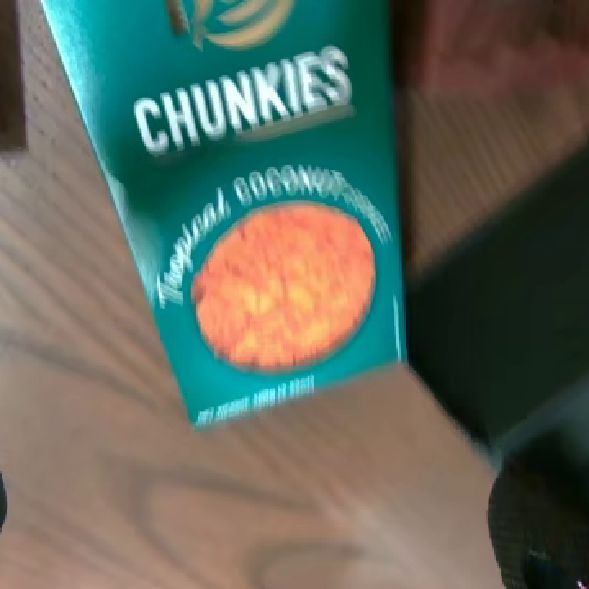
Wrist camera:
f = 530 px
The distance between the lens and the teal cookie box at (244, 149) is 13.5cm.
